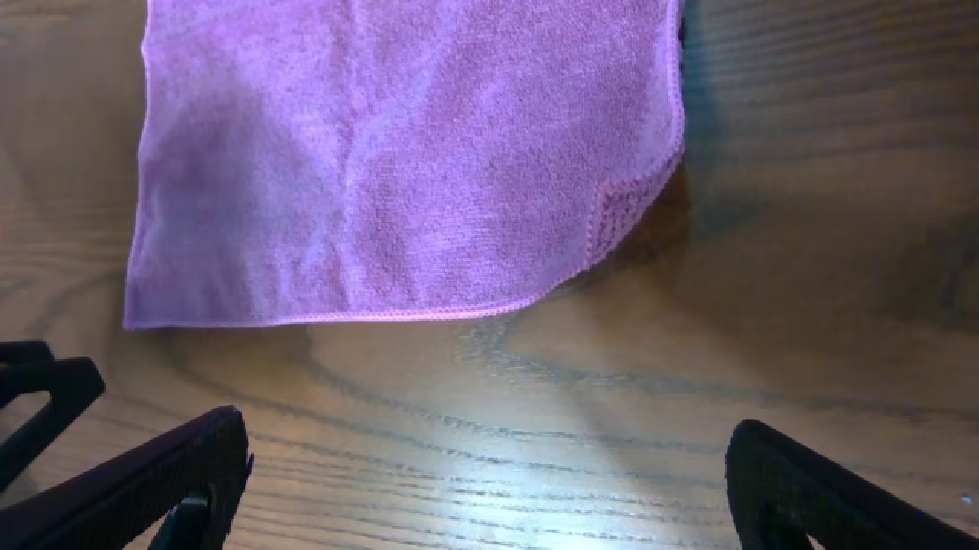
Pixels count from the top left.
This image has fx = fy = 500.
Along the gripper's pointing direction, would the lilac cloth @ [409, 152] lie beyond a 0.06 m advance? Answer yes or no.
Yes.
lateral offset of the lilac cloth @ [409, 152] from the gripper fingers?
Left by 3.4 cm.
